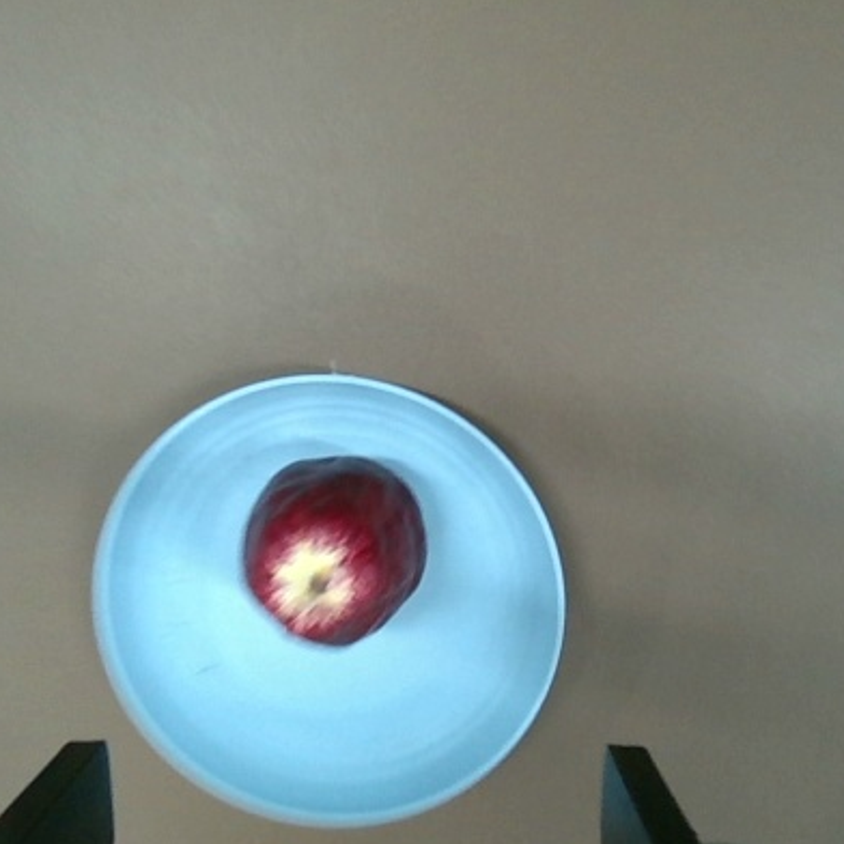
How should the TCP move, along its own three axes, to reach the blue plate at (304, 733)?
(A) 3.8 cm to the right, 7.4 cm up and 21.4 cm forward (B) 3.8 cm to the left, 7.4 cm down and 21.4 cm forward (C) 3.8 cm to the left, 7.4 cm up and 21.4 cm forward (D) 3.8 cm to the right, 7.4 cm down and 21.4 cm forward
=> B
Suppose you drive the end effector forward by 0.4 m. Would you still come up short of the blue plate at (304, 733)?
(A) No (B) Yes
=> A
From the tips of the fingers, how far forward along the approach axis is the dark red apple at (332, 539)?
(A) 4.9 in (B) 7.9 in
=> A
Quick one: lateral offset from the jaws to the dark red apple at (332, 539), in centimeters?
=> 1.6 cm to the left
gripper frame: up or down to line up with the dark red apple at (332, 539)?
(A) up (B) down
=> A
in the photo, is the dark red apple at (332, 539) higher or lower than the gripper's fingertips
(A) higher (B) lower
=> A
